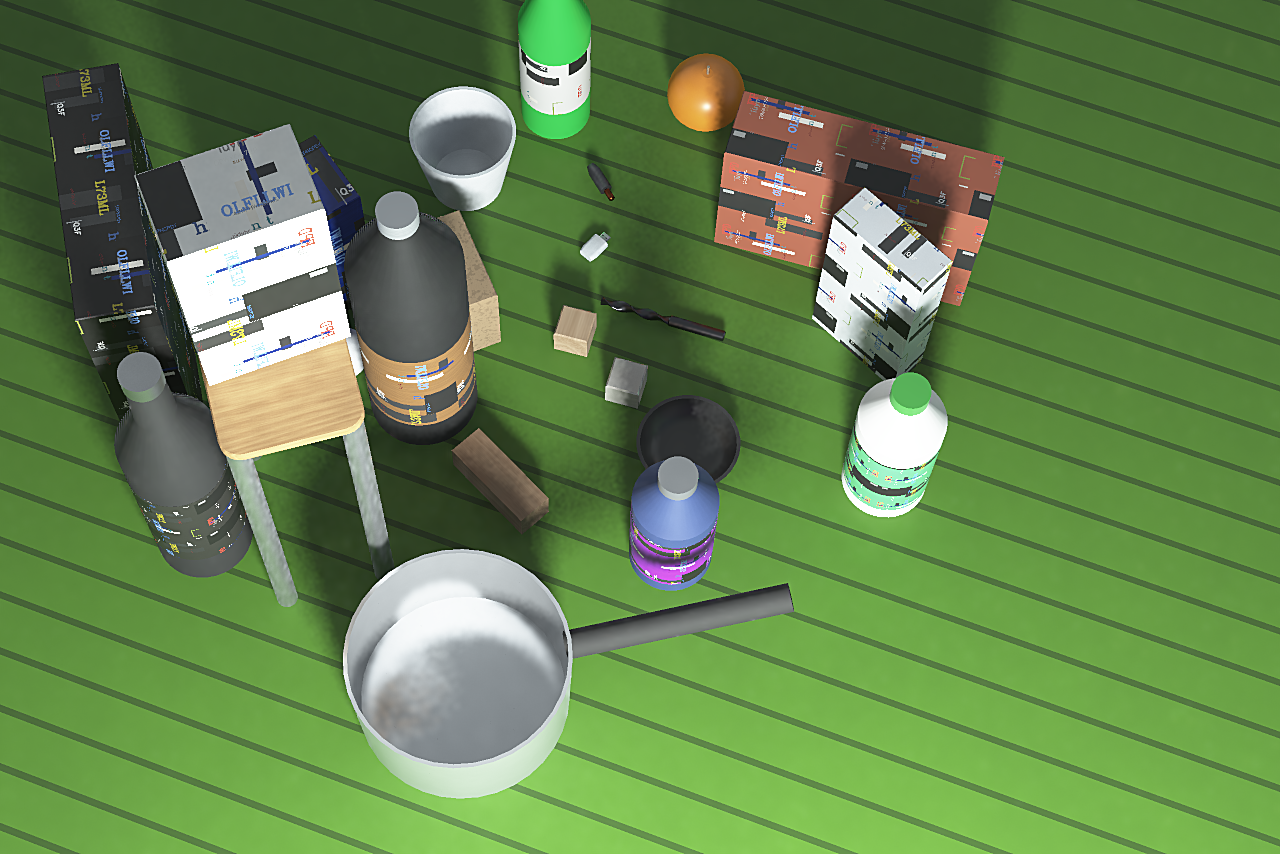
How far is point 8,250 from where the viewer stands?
6.315ft

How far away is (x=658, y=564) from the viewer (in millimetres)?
1767

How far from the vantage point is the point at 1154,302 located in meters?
1.932

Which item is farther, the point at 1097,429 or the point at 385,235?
the point at 1097,429

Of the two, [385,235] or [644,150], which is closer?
[385,235]

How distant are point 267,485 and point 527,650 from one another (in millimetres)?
254

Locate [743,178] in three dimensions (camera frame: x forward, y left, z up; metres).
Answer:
(1.837, -0.083, 0.200)

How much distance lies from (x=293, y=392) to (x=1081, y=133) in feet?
2.660

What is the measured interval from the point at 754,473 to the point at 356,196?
391mm

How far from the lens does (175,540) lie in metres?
1.738

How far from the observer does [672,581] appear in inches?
70.72

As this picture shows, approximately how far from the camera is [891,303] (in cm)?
178.5

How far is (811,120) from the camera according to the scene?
1.824m

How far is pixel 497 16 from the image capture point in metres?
2.032

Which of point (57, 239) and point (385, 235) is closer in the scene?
point (385, 235)

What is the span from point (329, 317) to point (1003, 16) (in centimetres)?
81.0

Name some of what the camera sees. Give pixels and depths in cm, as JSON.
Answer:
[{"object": "box", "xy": [880, 286], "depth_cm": 177.9}]

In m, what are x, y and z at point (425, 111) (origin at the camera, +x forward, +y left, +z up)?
(1.908, 0.179, 0.264)
